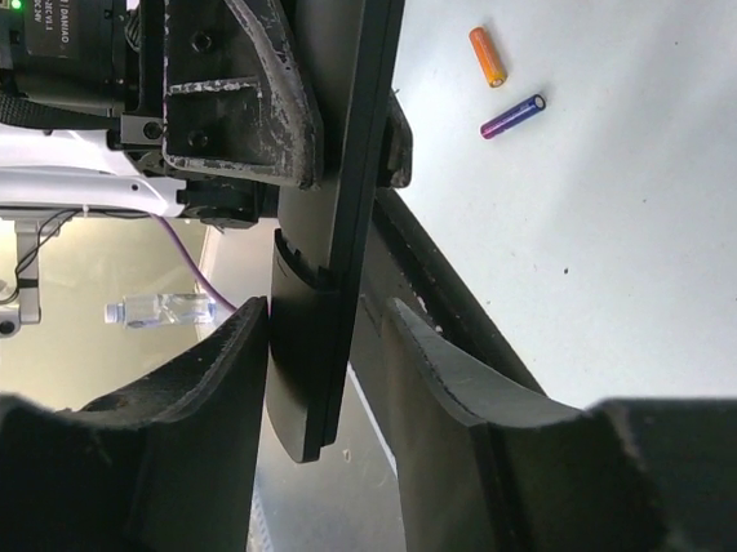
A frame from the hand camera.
Could you estimate how far the orange battery is from the fingertips of the gripper? (in m) Number only.
0.244
